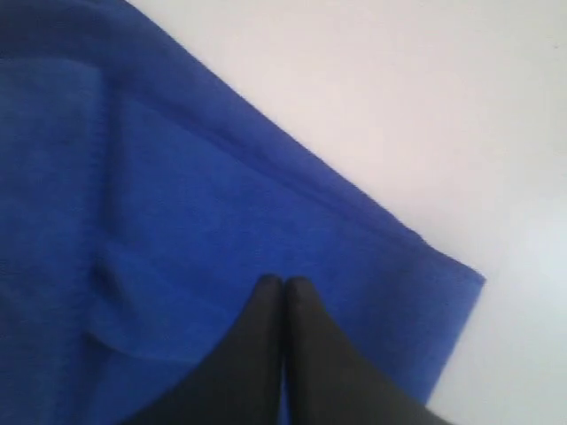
How far is the blue towel located at (160, 222) from where the picture was taken?
Options: 203 millimetres | 106 millimetres
Answer: 203 millimetres
How far is the surface at (319, 212) from where the picture was taken?
Options: 114 millimetres | 211 millimetres
Answer: 211 millimetres
How far is the surface at (478, 353) from where the picture was taken?
Options: 436 millimetres | 203 millimetres
Answer: 203 millimetres
How far is the surface at (317, 17) from where the picture was taken?
Options: 221 millimetres | 45 millimetres | 77 millimetres | 131 millimetres
Answer: 221 millimetres
How far is the surface at (346, 140) from where the picture was taken?
Options: 211 millimetres | 137 millimetres | 89 millimetres
Answer: 211 millimetres
How far is the surface at (536, 157) from where the picture was taken?
Options: 219 millimetres | 113 millimetres
Answer: 219 millimetres
the depth at the surface at (543, 266)?
Options: 213 millimetres | 322 millimetres
Answer: 213 millimetres
